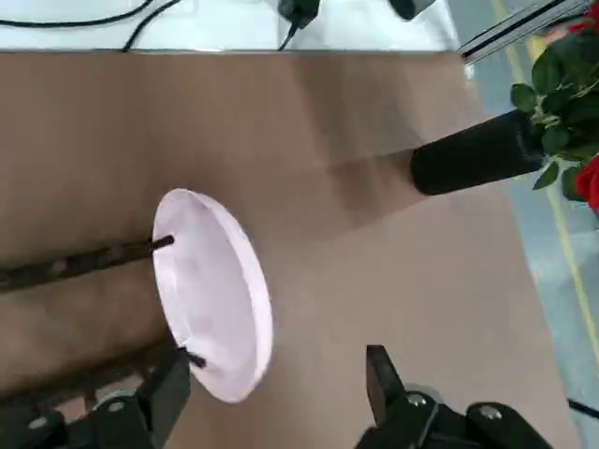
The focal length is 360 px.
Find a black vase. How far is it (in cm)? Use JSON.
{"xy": [496, 150], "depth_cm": 52.4}
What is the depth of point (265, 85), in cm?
50.4
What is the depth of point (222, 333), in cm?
31.6
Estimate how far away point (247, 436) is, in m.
0.42
